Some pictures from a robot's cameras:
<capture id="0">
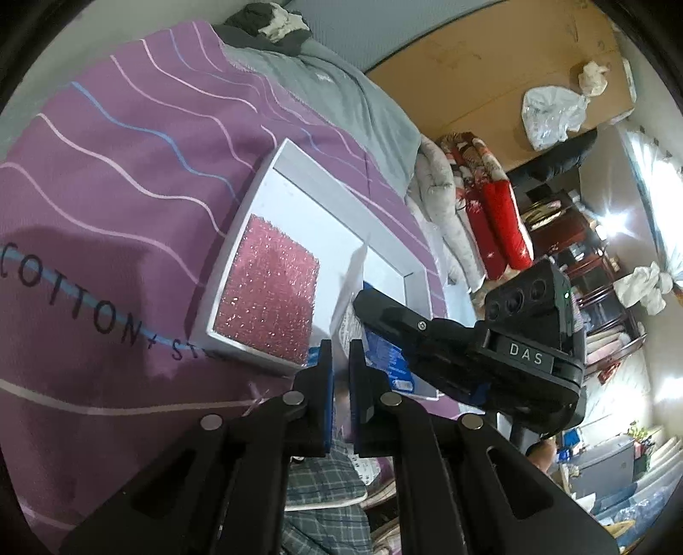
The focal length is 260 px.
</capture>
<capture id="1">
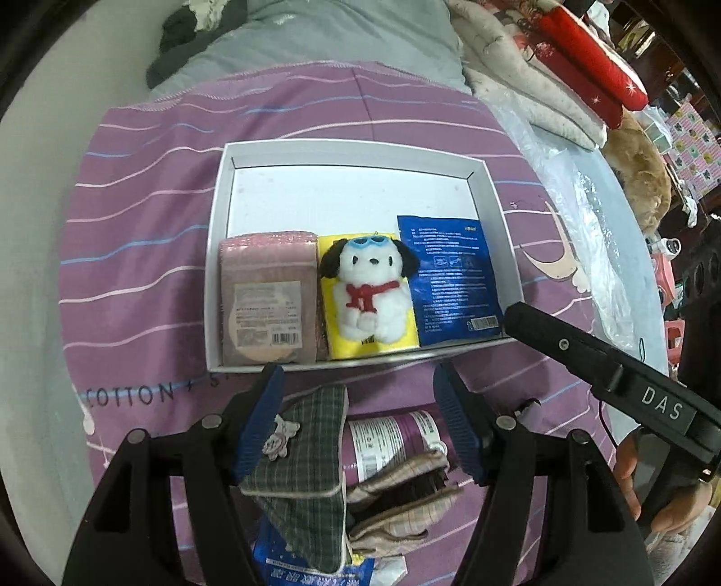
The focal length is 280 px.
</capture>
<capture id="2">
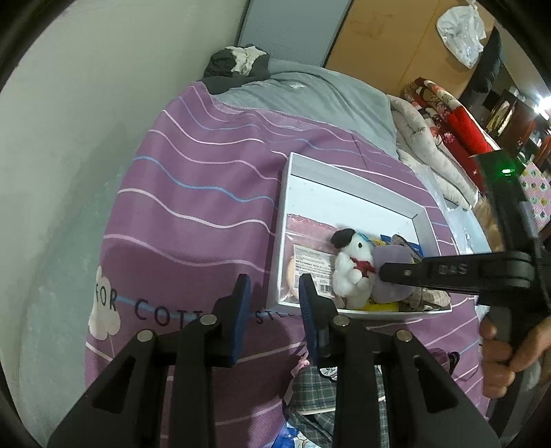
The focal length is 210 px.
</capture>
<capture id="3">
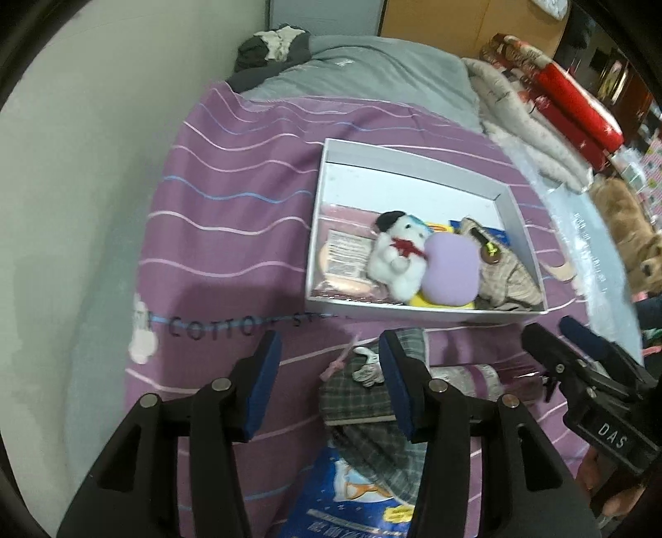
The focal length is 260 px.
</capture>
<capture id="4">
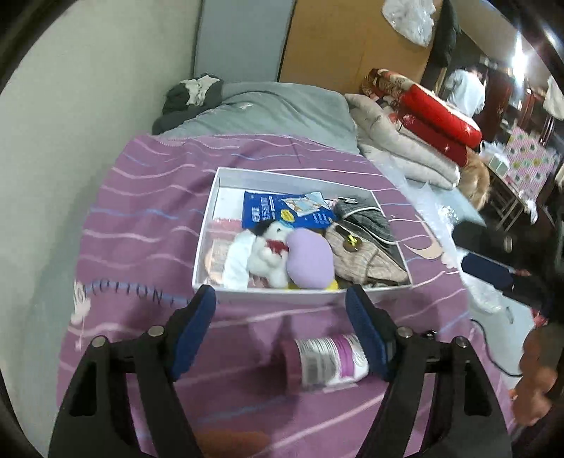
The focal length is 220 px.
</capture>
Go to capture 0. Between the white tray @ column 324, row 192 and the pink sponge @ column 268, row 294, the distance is 15.2 centimetres.
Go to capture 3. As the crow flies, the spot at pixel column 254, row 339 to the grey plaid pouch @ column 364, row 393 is 8.4 centimetres.
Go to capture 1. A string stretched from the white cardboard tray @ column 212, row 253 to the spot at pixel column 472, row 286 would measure 22.9 centimetres.
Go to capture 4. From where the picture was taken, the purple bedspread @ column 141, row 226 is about 22.4 centimetres away.
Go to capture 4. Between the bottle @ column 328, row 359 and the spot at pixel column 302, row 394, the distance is 4.9 centimetres.
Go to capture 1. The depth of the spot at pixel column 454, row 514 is 17.9 centimetres.
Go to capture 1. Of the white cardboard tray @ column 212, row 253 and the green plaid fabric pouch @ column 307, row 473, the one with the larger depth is the white cardboard tray.
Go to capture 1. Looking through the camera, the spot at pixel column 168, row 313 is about 17.1 centimetres away.
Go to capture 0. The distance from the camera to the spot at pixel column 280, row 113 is 25.0 centimetres.
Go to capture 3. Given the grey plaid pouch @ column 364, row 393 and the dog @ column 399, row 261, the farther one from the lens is the dog.
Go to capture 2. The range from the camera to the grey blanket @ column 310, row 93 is 53.7 centimetres.
